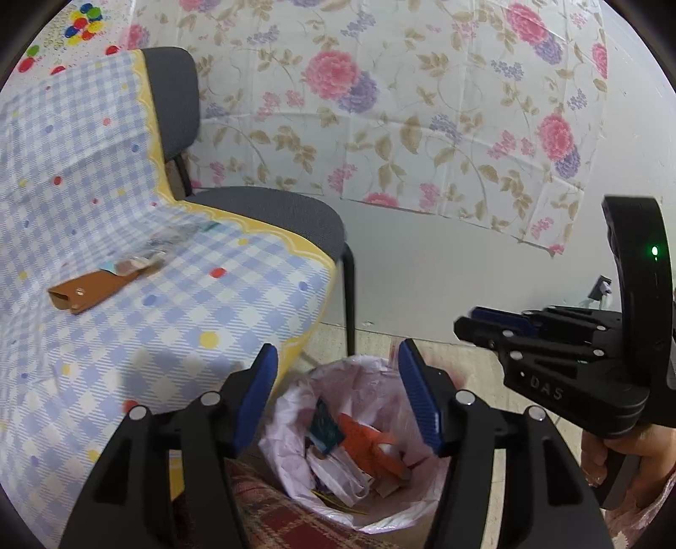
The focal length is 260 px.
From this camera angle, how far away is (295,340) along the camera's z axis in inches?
9.22

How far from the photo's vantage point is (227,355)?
0.18 meters

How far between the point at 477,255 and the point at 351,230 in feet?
1.03

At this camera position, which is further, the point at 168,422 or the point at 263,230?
the point at 263,230

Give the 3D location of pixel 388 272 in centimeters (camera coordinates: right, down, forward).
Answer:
(13.0, -3.2, 65.0)

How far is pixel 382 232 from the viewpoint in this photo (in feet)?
1.92

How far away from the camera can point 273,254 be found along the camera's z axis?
0.846ft

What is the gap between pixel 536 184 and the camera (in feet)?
1.41

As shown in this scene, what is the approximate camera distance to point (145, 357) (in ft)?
0.49

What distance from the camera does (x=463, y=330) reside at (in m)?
0.17

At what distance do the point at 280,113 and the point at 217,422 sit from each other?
0.56m

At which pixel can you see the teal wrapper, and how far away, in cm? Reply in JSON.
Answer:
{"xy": [324, 425], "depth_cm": 36.9}

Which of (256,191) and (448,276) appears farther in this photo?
(448,276)

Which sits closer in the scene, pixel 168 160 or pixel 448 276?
pixel 168 160

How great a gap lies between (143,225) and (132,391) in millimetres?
307

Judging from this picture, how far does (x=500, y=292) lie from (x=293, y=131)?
659mm

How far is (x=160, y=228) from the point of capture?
0.31 m

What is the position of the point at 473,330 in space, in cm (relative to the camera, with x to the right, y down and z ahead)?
(9.5, 3.2, 16.3)

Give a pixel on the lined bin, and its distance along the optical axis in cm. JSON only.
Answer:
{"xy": [292, 406], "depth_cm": 32.3}
